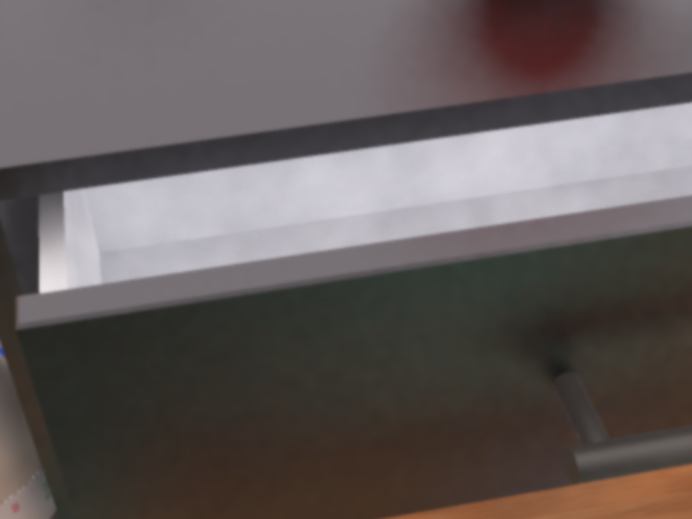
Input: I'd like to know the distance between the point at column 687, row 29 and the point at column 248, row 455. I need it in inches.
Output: ~7.5 in
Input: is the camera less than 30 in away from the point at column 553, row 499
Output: yep
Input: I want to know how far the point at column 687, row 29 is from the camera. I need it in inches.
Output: ~13.1 in
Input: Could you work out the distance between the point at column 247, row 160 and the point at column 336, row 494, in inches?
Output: ~4.5 in
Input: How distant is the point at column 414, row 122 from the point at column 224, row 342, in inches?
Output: ~3.4 in
